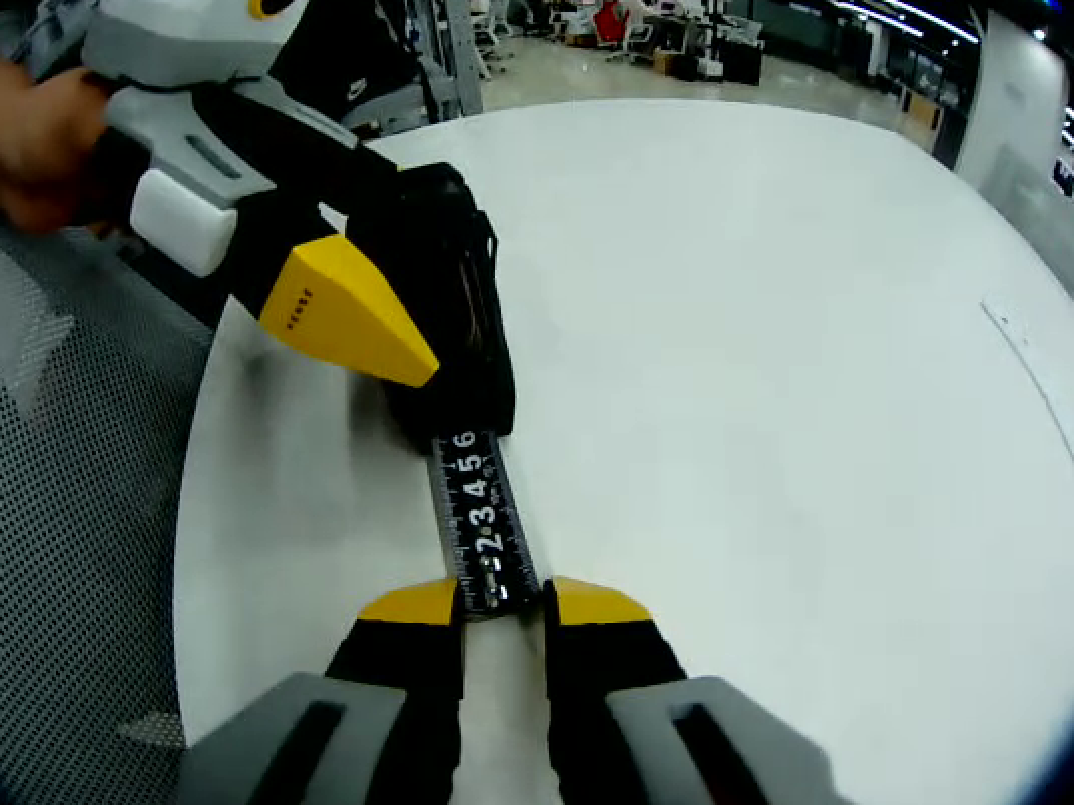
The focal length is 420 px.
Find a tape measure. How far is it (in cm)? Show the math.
Pixel: (475, 511)
Endpoints: (441, 535), (516, 512)
Size in the image = sqrt((516 - 441)^2 + (535 - 512)^2) = 78 px
True size: about 2.4 cm
Depth = focal length * true size / size in the image = 420 * 2.4 / 78 = 12.9 cm
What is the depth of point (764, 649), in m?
0.099
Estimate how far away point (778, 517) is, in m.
0.127
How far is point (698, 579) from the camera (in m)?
0.119
